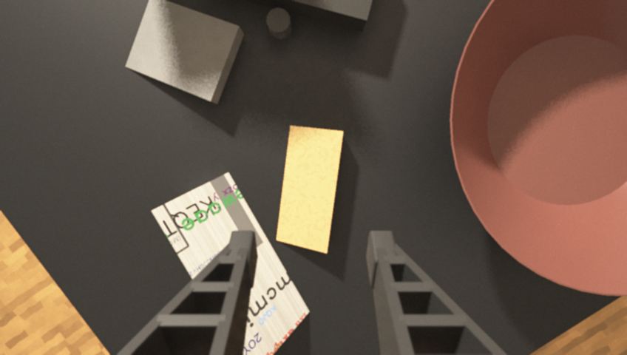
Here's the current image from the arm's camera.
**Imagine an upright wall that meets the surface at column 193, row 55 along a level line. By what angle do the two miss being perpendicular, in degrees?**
14°

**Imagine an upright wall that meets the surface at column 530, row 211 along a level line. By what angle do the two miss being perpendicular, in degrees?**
49°

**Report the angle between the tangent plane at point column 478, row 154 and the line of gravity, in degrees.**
40°

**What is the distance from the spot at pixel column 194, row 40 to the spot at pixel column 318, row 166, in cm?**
14.7 centimetres

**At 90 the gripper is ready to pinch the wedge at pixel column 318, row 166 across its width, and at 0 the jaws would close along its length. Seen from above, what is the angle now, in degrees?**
83°

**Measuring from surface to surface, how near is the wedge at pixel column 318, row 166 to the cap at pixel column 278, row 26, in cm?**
7.5 centimetres

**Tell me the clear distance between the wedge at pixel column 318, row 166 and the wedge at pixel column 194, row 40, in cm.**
6.7 centimetres

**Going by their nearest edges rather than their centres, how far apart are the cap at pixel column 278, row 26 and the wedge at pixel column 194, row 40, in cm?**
2.2 centimetres

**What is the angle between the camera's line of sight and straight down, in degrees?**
5°

